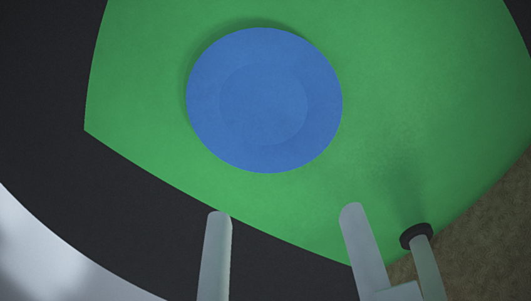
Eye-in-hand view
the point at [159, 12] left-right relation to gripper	left
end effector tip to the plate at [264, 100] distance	22.1 cm
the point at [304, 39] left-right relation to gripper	right
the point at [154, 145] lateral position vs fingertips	20.9 cm to the left
